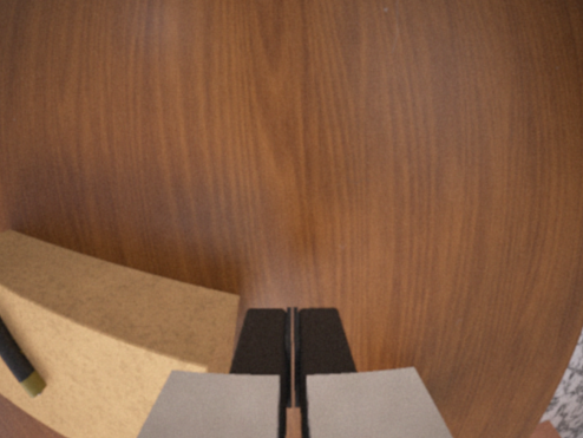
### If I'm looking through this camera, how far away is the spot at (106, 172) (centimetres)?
about 14.6 cm

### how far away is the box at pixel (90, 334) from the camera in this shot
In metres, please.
about 0.099 m

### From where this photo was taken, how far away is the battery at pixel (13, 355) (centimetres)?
about 9.7 cm

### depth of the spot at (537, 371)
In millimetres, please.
about 162 mm

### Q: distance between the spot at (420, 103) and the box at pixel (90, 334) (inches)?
about 7.3 in

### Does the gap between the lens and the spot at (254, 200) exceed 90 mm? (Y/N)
Y

